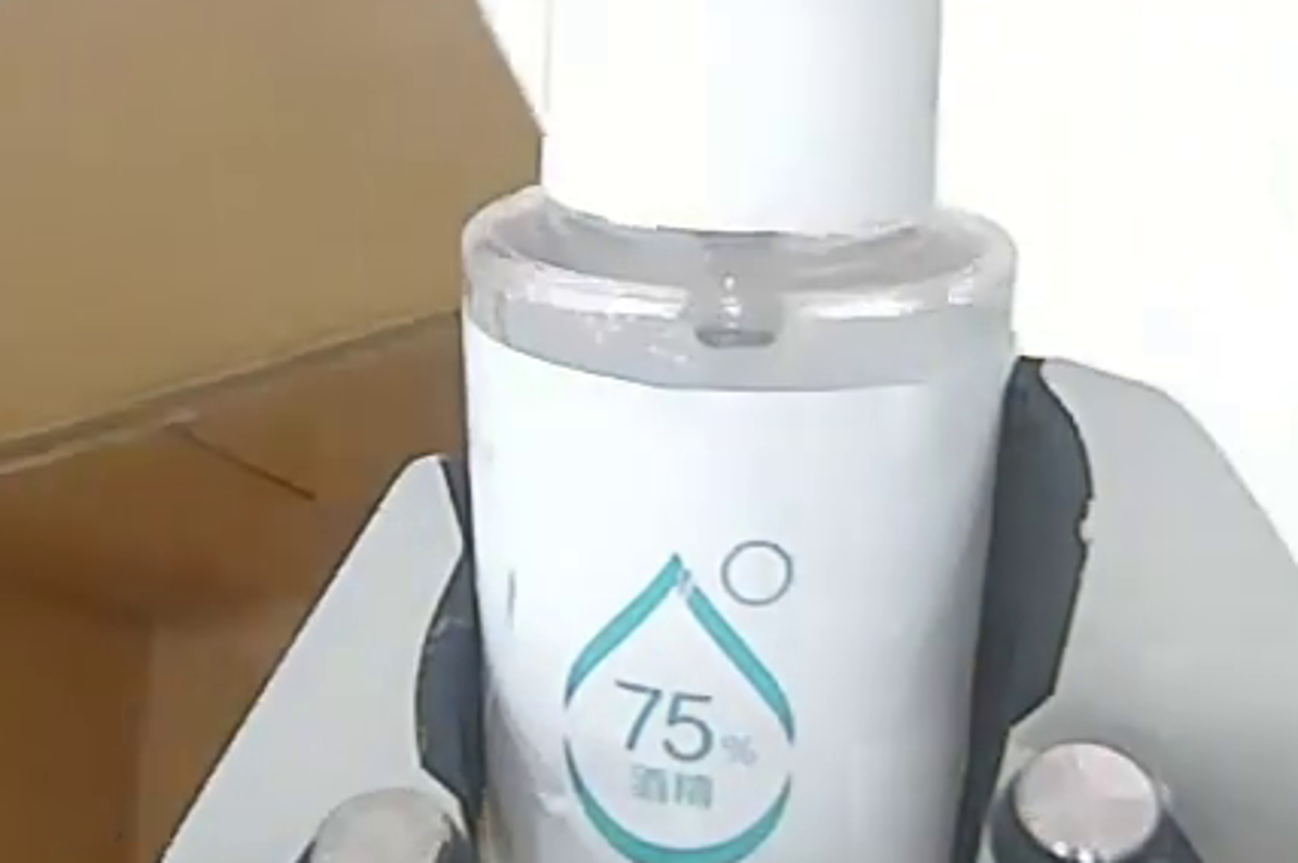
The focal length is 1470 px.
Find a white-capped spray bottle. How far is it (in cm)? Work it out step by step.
Location: (743, 354)
Opposite edges: (469, 361), (1007, 361)
Apparent span = 1007 - 469 = 538 px
Physical span ~ 3.8 cm
Distance = focal length * physical span / apparent span = 1470 * 3.8 / 538 = 10.4 cm
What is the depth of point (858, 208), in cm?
9.8
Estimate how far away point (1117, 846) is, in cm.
8.5
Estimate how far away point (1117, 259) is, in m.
0.500
